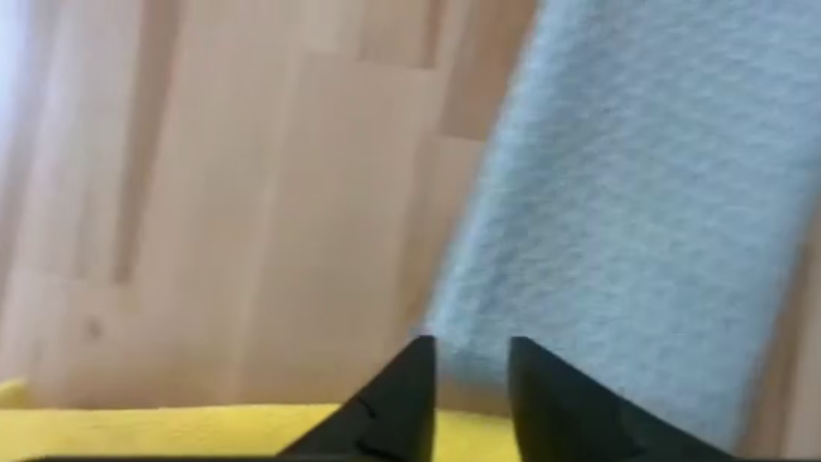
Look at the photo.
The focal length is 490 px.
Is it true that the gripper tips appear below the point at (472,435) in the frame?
No
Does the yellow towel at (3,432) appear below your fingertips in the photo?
Yes
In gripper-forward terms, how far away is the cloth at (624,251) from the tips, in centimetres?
~4.6 cm
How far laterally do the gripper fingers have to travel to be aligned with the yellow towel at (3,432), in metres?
0.127 m to the left
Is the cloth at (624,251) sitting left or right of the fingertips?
Right
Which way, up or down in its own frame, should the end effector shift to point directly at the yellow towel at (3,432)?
Down
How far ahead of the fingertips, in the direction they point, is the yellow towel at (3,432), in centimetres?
~1.2 cm
